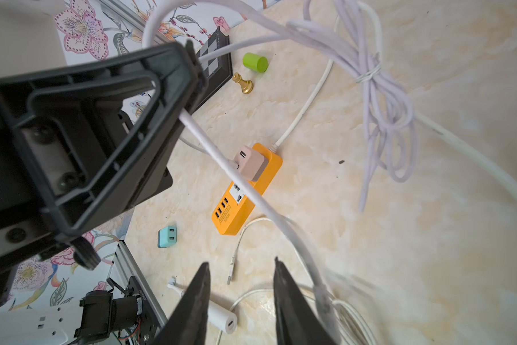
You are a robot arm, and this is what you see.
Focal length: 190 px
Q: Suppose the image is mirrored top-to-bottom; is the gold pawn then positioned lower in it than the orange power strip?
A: yes
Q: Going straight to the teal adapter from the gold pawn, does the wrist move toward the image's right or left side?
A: left
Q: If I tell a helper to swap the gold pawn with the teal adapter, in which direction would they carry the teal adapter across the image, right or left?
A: right
